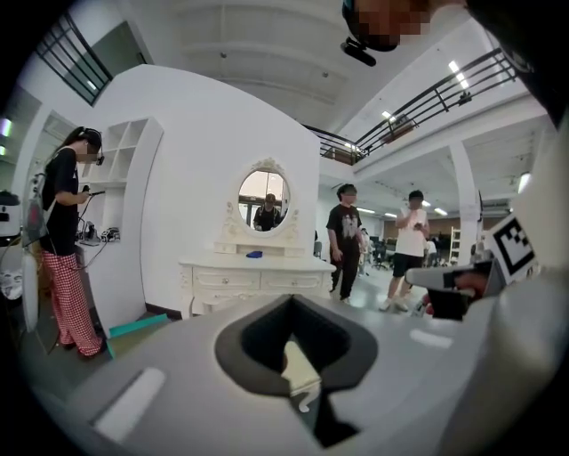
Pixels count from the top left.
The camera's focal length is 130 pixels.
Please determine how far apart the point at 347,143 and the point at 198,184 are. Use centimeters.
My estimate is 374.2 cm.
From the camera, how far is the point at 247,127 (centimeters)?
It's about 105.6 cm away.
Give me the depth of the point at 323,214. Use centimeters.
It's roughly 394.7 cm from the lens.
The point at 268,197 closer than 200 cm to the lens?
Yes
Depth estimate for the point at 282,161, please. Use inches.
About 44.9 in from the camera.
